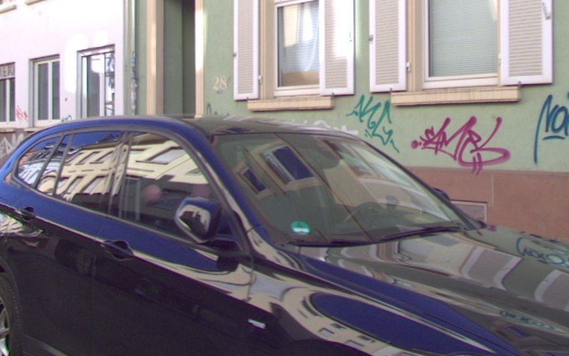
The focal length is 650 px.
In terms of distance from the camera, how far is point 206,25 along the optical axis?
31.6 ft

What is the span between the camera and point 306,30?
8.63m

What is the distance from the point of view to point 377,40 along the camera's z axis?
7.43m

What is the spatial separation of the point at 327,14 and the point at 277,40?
117 centimetres

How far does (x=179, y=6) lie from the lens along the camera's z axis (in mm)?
10986

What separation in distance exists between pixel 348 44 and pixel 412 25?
2.92ft

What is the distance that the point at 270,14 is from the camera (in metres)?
8.85

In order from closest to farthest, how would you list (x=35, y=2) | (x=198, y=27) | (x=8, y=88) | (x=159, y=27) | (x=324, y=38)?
(x=324, y=38) → (x=159, y=27) → (x=198, y=27) → (x=35, y=2) → (x=8, y=88)

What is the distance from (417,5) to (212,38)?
138 inches

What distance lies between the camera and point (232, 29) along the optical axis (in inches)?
364

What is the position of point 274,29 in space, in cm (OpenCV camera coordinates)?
(-14, -200, 891)

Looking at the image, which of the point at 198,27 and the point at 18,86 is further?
the point at 18,86

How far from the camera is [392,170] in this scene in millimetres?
3590

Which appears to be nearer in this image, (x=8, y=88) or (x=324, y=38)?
(x=324, y=38)

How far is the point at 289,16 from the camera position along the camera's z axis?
888cm

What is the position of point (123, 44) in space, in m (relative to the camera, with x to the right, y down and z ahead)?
(-2.80, -2.26, 11.25)

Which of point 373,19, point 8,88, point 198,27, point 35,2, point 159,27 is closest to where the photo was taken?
point 373,19

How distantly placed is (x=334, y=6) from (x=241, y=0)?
1713mm

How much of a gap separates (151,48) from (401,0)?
16.2 ft

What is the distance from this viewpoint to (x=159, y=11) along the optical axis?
34.6 feet

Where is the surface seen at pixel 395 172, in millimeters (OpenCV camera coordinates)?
(610, -33, 3575)

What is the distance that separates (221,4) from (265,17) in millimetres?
962

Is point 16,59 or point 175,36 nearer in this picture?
point 175,36
